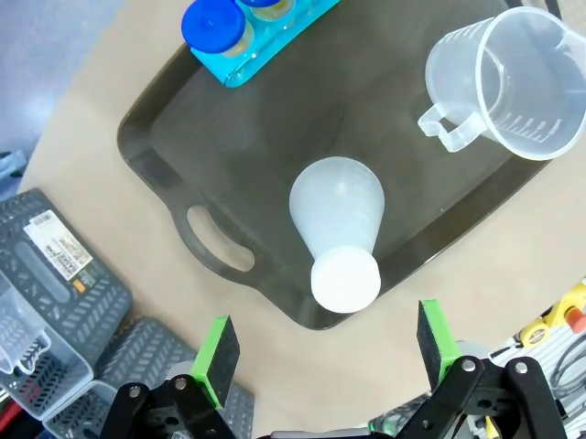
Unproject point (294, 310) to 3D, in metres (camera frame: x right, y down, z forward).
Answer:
(-0.002, 0.089, 0.338)

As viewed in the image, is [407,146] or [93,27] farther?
[93,27]

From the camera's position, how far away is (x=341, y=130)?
0.918 ft

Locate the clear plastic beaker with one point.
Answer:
[512,77]

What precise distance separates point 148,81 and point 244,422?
41.3 cm

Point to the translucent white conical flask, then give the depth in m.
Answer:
(340, 224), 0.202 m

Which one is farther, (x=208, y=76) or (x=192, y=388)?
(x=208, y=76)

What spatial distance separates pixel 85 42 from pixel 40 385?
51.74 inches

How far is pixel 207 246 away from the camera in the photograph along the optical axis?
0.337m

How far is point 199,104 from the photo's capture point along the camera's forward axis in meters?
0.278

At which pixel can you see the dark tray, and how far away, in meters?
(173, 138), 0.292 meters

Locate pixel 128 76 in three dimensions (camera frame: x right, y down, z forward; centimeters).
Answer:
(-16.2, -14.4, 27.2)

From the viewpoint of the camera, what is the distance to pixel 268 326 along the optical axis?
0.379m

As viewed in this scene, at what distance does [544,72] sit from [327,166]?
0.199 meters

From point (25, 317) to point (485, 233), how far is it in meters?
0.614

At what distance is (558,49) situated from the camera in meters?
0.148

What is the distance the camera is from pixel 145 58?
10.43 inches

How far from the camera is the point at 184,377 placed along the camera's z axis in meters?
0.099

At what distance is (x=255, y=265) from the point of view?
1.076 ft
